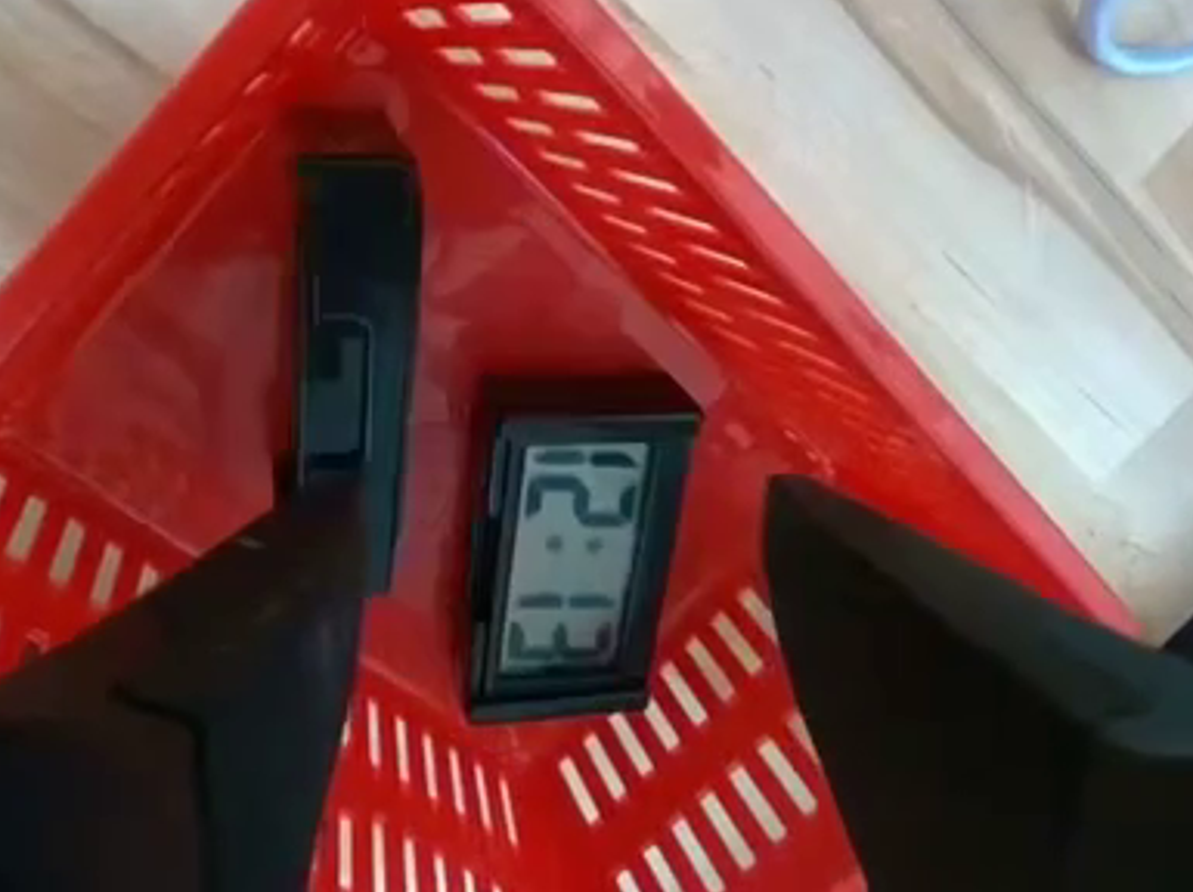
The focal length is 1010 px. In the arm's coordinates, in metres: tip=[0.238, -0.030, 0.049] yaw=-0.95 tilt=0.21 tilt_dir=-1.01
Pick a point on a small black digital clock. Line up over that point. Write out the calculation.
Small black digital clock: pixel (571, 559)
Going straight down, the gripper lands at: (458, 322)
Error right in the picture ≈ 0.016 m
Error up in the picture ≈ -0.039 m
Picture right, in the arm's axes = (cos(yaw), sin(yaw)) = (cos(-0.95), sin(-0.95)) = (0.582, -0.813)
Picture up, in the arm's axes = (-sin(yaw), cos(yaw)) = (0.813, 0.582)
Move = error right * picture right + error up * picture up = 0.016 * (0.582, -0.813) + (-0.039) * (0.813, 0.582) = (-0.022, -0.036) m
New position = tip + move = (0.238, -0.030) + (-0.022, -0.036) = (0.216, -0.066) m
Distance to move = sqrt((-0.022)^2 + (-0.036)^2) = 0.042 m
Lined up to begin with (within 0.02 m)? 0.042 >= 0.02, so no
